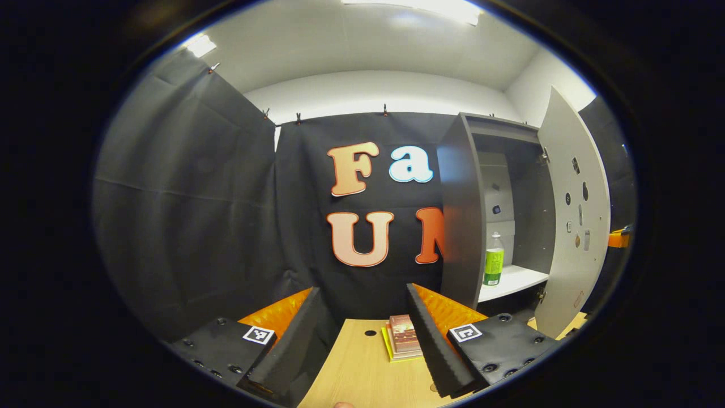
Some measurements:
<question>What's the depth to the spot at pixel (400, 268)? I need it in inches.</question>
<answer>Roughly 34.9 in.</answer>
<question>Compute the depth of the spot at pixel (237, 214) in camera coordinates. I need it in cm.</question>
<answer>The camera is 65.7 cm from the spot at pixel (237, 214).</answer>
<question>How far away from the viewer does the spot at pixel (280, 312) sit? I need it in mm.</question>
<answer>97 mm.</answer>
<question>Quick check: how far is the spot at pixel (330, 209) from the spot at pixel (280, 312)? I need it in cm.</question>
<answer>It's about 89.0 cm.</answer>
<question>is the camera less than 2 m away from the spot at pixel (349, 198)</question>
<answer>Yes.</answer>
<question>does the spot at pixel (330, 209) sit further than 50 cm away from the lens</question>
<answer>Yes.</answer>
